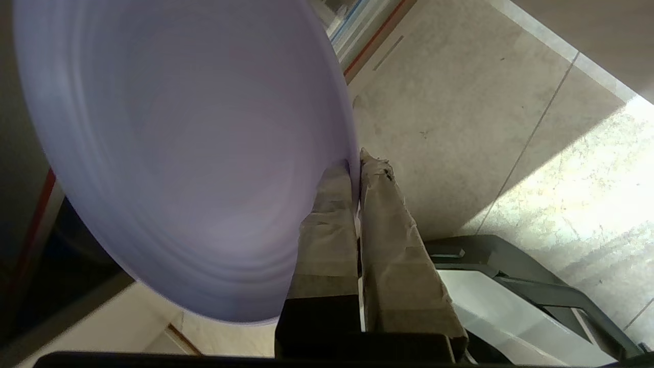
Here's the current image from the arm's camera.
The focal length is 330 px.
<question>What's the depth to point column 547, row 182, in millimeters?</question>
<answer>625 mm.</answer>
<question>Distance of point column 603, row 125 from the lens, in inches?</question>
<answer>22.4 in.</answer>
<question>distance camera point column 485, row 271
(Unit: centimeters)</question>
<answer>47.8 cm.</answer>
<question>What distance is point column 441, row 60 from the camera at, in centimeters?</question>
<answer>61.9 cm.</answer>
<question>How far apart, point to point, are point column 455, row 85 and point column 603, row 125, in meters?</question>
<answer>0.261 m.</answer>
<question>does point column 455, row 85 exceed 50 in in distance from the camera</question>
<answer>No.</answer>
